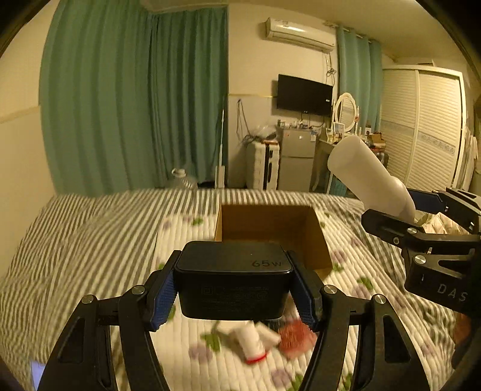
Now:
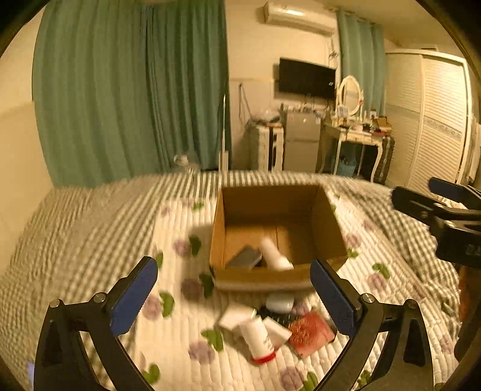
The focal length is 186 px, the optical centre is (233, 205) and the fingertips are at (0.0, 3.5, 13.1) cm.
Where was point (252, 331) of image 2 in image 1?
[246, 335]
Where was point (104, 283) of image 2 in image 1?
[111, 290]
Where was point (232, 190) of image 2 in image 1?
[229, 207]
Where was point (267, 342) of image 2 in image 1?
[258, 345]
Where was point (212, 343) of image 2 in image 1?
[209, 344]
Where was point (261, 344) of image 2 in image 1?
[254, 347]
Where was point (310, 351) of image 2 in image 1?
[297, 354]
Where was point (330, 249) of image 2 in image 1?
[317, 263]
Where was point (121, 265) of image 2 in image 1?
[127, 274]
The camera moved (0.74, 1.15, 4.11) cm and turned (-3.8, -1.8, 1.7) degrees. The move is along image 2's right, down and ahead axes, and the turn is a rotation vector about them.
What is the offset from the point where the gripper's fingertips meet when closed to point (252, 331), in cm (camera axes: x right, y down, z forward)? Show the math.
Same point in image 1: (246, 335)
Lens distortion: too large to triangulate
Estimated depth ≈ 22.1 cm
Right of the camera ≈ 2.8 cm
Down from the camera ≈ 18.0 cm
From the fingertips = (right, down, depth) - fingertips = (2.8, 18.0, 22.1) - (0.0, 3.5, 13.1) = (2.8, 14.5, 9.0) cm
If I closed now, would that point be between the fingertips? no
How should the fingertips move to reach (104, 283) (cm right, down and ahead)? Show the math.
Same point in image 1: (111, 290)
Lens distortion: too large to triangulate
Estimated depth ≈ 23.1 cm
Right of the camera ≈ -21.4 cm
Down from the camera ≈ 12.9 cm
From the fingertips = (right, down, depth) - fingertips = (-21.4, 12.9, 23.1) - (0.0, 3.5, 13.1) = (-21.4, 9.4, 10.0) cm
If I closed now, would that point be between the fingertips? no
